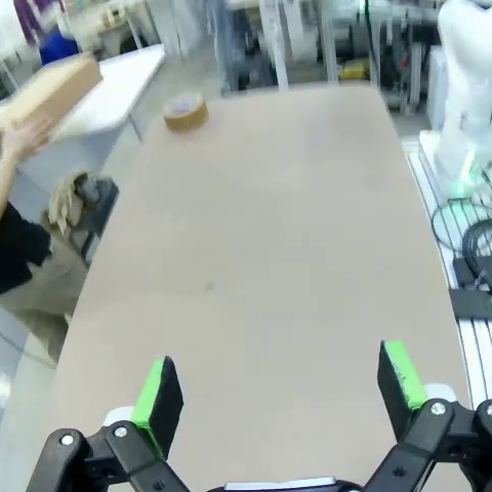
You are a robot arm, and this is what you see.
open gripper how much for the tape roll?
about 10.5 cm
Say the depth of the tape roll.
about 84.4 cm
